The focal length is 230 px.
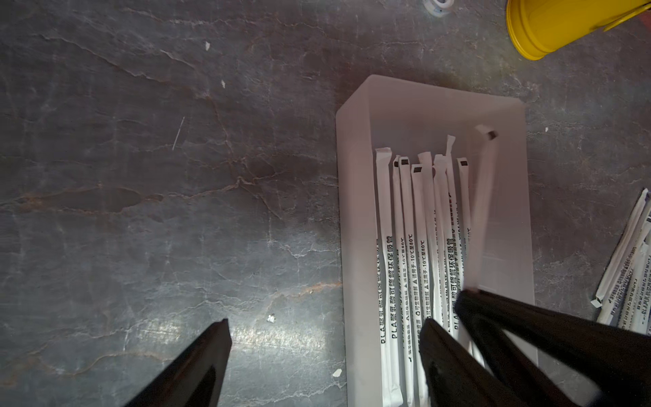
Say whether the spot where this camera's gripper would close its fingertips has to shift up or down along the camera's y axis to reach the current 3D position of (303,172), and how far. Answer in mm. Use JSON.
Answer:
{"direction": "up", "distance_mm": 75}

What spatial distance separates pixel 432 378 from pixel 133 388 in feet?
0.650

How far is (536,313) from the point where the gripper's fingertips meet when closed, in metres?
0.105

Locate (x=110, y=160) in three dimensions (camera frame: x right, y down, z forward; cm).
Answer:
(-15.0, -2.7, 16.0)

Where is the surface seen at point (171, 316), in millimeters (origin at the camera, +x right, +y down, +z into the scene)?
(-112, 79, 168)

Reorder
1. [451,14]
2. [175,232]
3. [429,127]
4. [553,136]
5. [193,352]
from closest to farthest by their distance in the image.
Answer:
[193,352] < [175,232] < [429,127] < [451,14] < [553,136]

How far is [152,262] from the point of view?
16.6cm

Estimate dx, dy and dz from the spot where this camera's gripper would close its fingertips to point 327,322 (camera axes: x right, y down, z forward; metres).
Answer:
(0.004, 0.053, 0.113)

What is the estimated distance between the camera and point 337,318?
0.212 meters

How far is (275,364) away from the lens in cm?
19.1

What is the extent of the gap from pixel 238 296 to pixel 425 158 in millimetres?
217

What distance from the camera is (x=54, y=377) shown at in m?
0.146

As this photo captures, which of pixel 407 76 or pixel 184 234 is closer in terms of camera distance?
pixel 184 234

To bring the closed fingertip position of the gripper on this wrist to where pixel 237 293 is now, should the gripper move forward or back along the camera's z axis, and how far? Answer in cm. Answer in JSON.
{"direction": "forward", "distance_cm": 8.8}

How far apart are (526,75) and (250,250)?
16.27 inches

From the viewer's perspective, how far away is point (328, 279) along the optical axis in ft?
0.689

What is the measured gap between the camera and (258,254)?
7.48 inches

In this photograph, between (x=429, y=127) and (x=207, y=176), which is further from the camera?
(x=429, y=127)

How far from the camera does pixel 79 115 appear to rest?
6.13 inches

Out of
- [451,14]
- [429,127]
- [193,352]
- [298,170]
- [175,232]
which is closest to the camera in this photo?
[193,352]

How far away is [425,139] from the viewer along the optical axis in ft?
0.803

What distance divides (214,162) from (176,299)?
0.101 meters

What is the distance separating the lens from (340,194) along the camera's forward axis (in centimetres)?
21.4

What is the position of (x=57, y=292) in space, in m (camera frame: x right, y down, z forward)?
(-0.173, 0.056, 0.148)

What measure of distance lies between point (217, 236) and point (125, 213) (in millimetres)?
63

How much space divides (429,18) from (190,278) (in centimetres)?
34.6

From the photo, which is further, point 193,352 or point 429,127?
point 429,127
